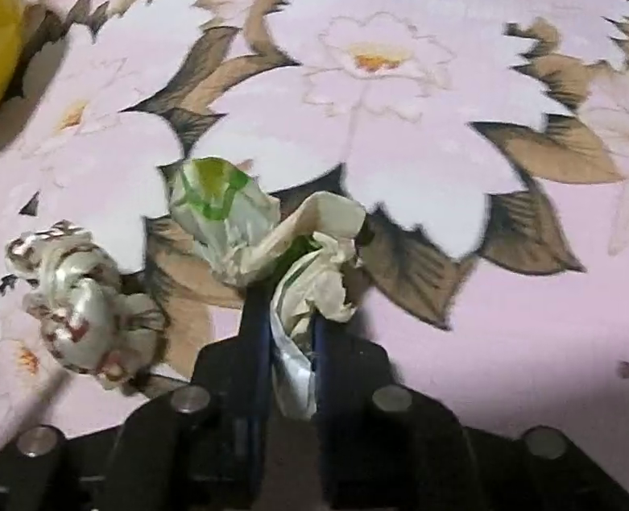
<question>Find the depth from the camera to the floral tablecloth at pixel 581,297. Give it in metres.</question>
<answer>0.109</answer>
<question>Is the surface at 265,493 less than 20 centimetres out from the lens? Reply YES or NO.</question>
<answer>YES</answer>
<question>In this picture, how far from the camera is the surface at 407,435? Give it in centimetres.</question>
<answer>7.6</answer>
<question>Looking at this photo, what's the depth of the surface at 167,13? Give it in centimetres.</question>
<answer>18.0</answer>
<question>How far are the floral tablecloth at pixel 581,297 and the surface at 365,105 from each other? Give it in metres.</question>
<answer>0.082</answer>
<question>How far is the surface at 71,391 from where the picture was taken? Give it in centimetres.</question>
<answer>13.1</answer>
